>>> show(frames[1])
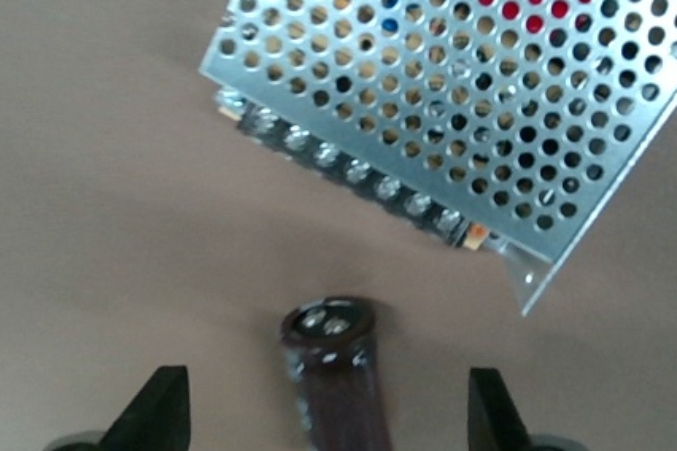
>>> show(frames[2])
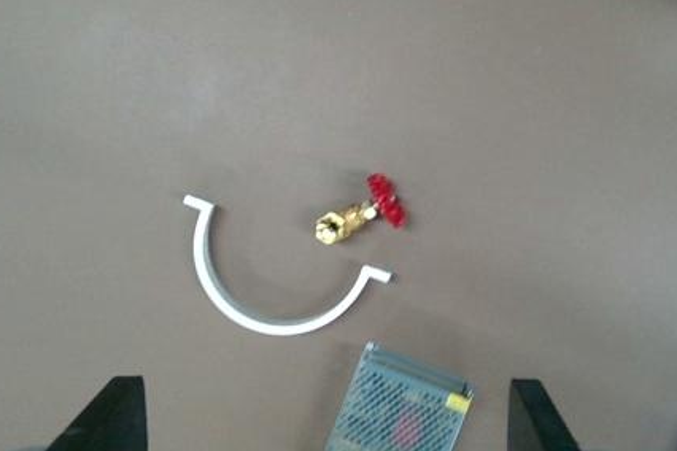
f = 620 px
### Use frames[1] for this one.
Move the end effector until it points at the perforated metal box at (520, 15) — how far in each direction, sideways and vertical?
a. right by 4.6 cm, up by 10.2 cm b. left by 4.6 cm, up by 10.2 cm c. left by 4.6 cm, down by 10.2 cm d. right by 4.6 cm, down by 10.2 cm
a

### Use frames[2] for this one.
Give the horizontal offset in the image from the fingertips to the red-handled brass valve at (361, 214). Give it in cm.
Right by 0.6 cm

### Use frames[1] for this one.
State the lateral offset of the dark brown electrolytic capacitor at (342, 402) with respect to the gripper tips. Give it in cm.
Right by 0.3 cm

